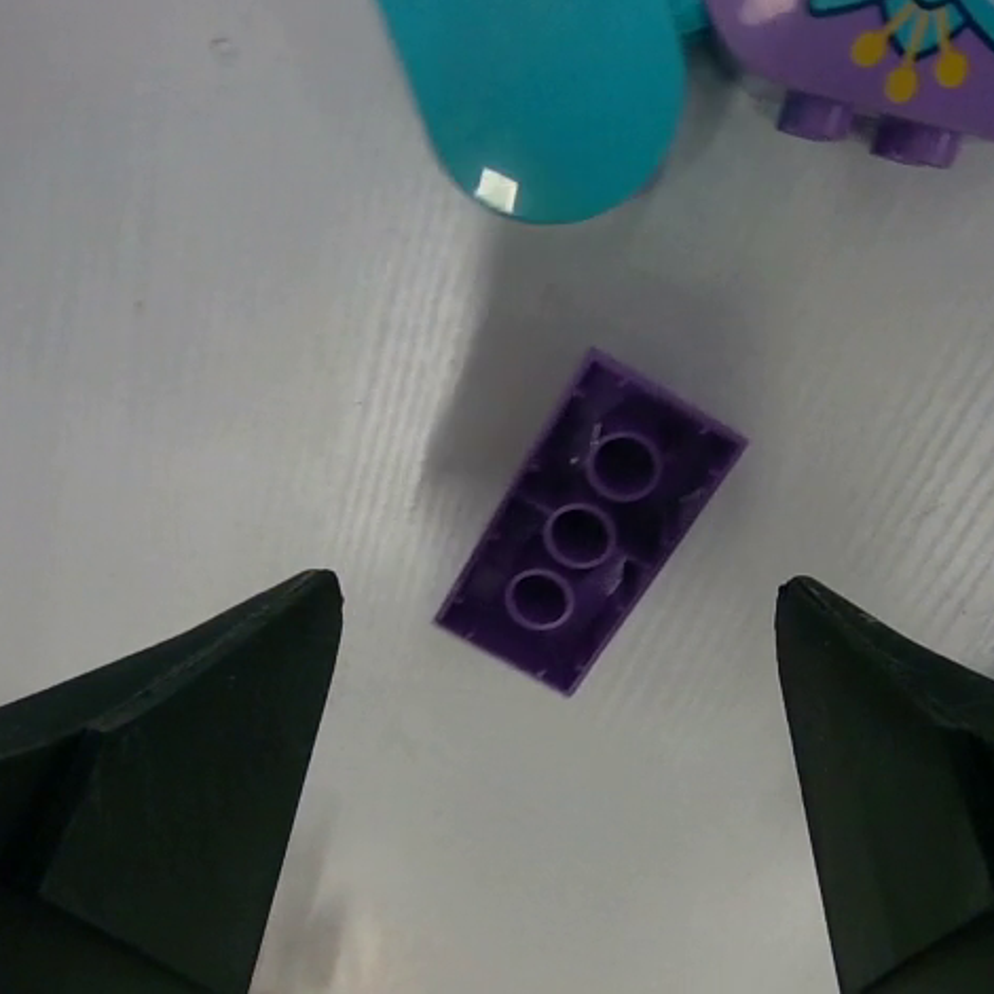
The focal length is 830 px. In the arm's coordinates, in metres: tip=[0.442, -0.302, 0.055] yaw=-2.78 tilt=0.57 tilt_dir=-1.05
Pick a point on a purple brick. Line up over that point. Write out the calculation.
Purple brick: pixel (591, 523)
Where the gripper would land: (556, 579)
Error right in the image ≈ 0.007 m
Error up in the image ≈ 0.010 m
Image right, in the arm's axes = (cos(yaw), sin(yaw)) = (cos(-2.78), sin(-2.78)) = (-0.935, -0.354)
Image up, in the arm's axes = (-sin(yaw), cos(yaw)) = (0.354, -0.935)
Move = error right × image right + error up × image up = 0.007 × (-0.935, -0.354) + 0.010 × (0.354, -0.935) = (-0.003, -0.012) m
Target = tip + move = (0.442, -0.302) + (-0.003, -0.012) = (0.439, -0.314) m
Distance to move = √((-0.003)² + (-0.012)²) = 0.012 m
Already lined up (within 0.02 m)? 0.012 < 0.02, so yes
